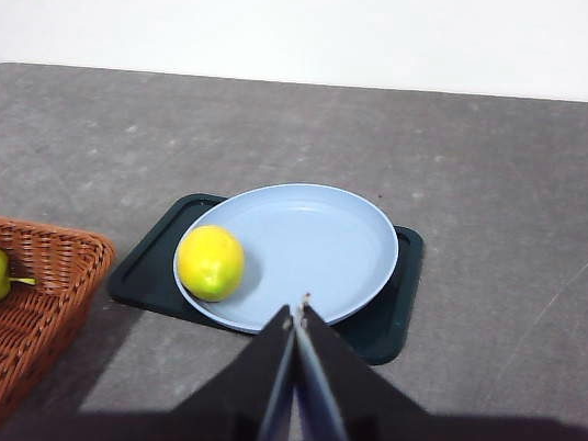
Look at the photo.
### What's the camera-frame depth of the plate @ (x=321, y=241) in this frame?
47.3 centimeters

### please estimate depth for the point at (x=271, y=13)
75.3 centimeters

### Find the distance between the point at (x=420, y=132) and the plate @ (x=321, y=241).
26.9 centimeters

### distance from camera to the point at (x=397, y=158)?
60.7 centimeters

